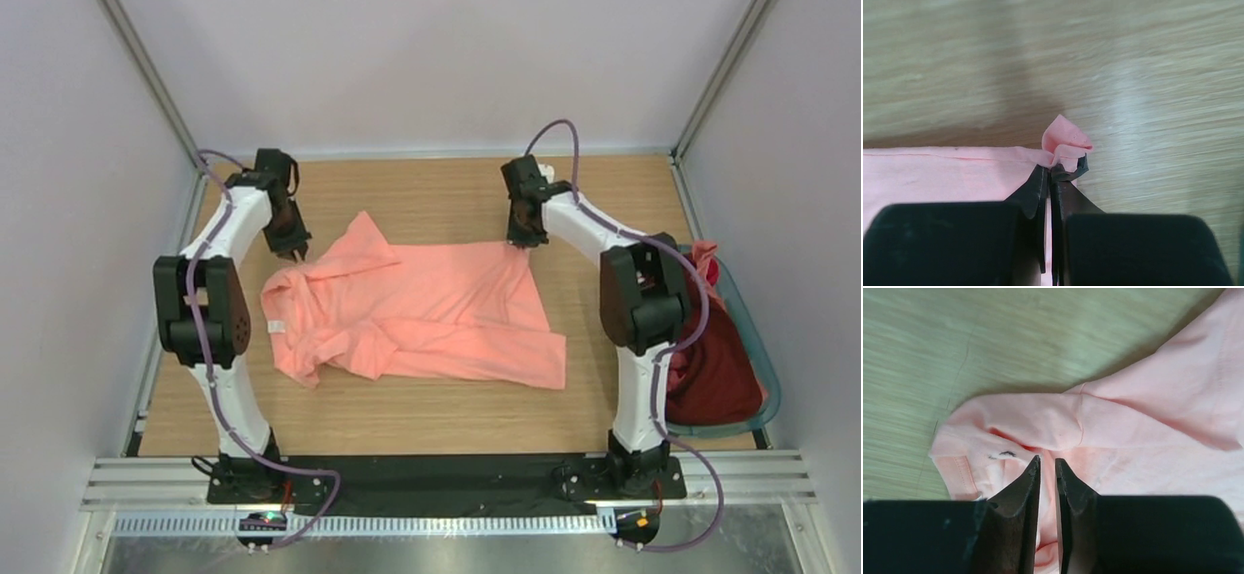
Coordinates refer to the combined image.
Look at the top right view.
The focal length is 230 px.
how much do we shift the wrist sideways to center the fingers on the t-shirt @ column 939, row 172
left: 9.2 cm
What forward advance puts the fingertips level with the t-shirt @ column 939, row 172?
about 2.2 cm
